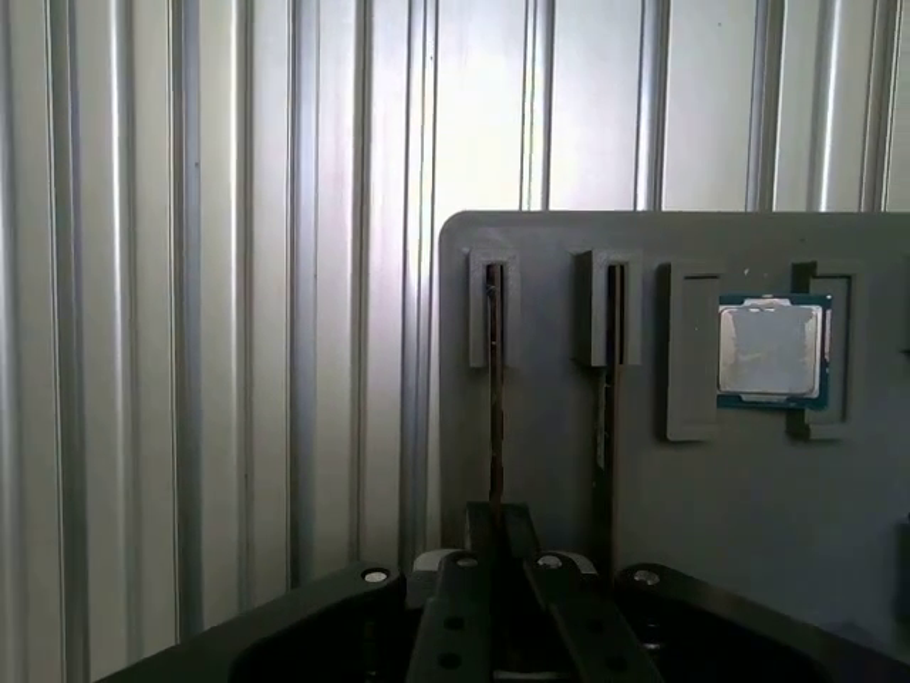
> What gripper opening do I need for the square processor chip?
Options: 5.3 cm | 3.3 cm
3.3 cm
